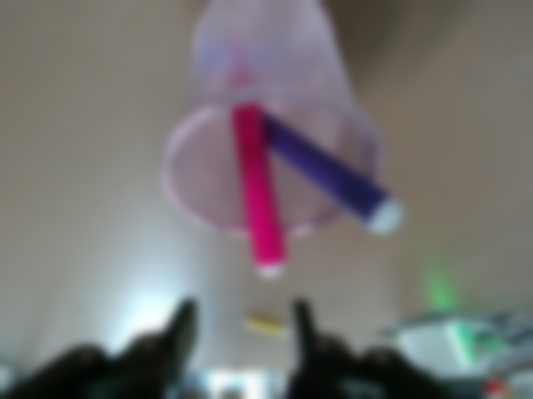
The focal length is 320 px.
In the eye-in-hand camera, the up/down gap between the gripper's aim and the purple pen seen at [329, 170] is 76 millimetres up.
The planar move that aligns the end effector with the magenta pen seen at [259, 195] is 7 millimetres to the right and 66 millimetres up.
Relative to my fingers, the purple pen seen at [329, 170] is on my right.
